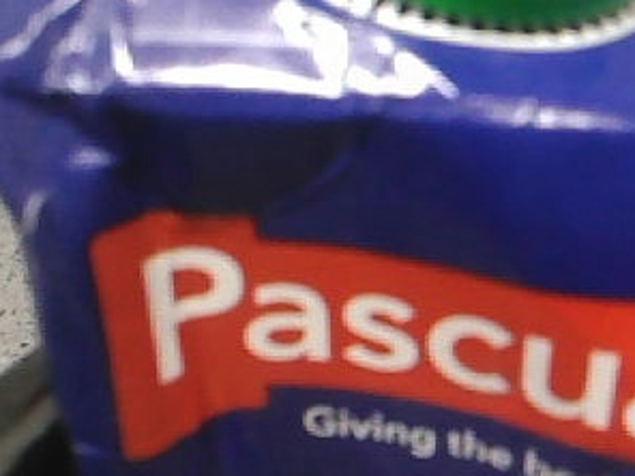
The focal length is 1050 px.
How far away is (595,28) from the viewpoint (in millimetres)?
60

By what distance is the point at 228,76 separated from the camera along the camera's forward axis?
59 mm

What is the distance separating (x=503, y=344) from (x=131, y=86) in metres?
0.027

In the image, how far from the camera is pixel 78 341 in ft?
0.235

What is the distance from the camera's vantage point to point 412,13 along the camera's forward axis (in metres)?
0.060

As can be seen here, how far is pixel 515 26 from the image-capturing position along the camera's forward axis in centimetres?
6.0

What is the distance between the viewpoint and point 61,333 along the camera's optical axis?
72 mm

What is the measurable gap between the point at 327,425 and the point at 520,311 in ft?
0.056

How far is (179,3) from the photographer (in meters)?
0.061

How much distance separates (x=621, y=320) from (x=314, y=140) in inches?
0.86

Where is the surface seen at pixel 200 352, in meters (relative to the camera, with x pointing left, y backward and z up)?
(0.007, -0.071, -0.007)

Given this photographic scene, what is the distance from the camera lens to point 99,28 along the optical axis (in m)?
0.061

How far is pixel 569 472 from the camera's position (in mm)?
72

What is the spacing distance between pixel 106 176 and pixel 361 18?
1.7cm

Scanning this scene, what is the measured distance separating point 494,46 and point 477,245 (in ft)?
0.039

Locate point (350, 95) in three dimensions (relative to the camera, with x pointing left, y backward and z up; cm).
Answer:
(-0.2, -5.8, 0.8)

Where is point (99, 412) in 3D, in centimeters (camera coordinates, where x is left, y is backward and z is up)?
(1.5, -7.6, -1.2)
